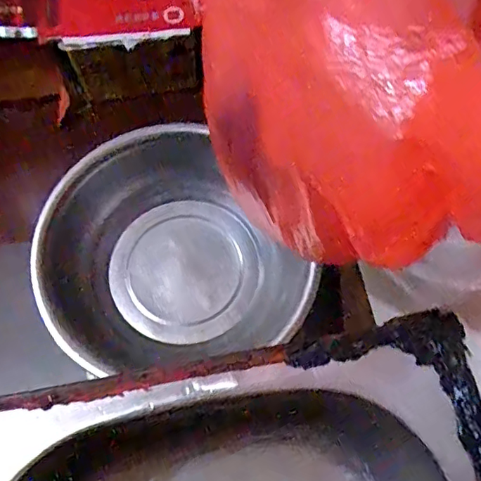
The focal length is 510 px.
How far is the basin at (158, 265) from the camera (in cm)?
67.4
